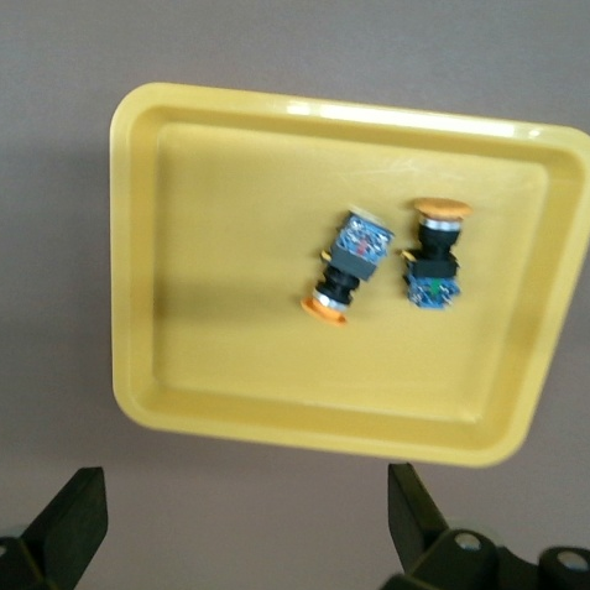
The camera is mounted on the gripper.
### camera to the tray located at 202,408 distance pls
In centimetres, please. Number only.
39.8

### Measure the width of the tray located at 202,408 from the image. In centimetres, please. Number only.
33.1

